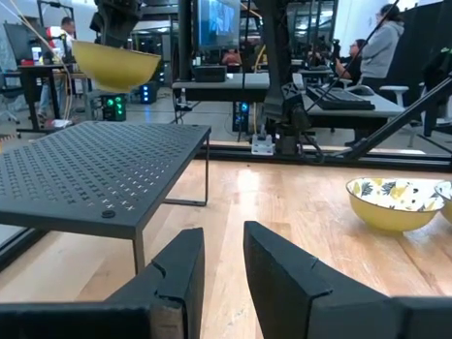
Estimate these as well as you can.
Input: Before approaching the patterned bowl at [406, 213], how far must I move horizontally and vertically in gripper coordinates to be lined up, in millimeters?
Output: right 267 millimeters and down 125 millimeters
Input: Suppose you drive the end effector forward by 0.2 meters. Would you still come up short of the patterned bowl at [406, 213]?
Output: yes
